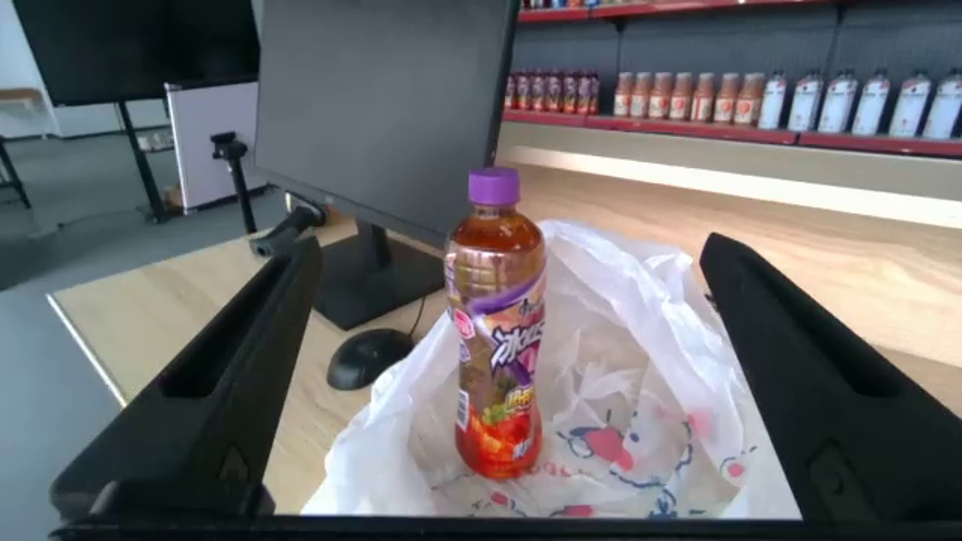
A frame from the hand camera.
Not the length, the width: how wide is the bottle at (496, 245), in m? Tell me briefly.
That'd be about 0.055 metres.
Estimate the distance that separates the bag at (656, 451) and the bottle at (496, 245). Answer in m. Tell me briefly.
About 0.209 metres.
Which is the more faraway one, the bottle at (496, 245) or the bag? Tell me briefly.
The bag is further away.
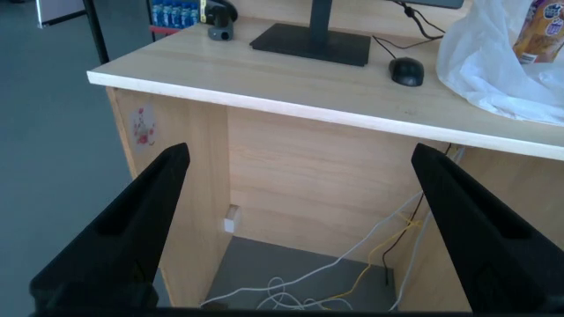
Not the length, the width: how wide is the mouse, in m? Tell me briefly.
That'd be about 0.049 metres.
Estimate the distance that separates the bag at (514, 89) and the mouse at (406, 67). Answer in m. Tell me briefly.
About 0.144 metres.
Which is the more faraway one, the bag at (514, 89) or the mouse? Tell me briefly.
The mouse is further away.
